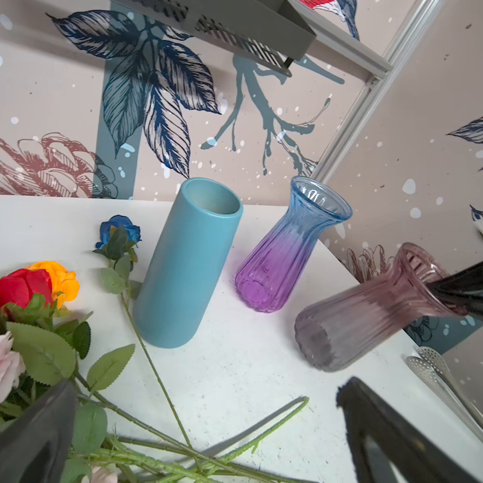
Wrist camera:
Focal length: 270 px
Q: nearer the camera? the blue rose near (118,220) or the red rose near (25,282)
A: the red rose
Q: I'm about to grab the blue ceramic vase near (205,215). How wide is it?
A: about 8.1 centimeters
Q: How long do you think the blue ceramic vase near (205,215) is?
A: about 22.0 centimeters
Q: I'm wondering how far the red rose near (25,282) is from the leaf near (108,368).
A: about 12.7 centimeters
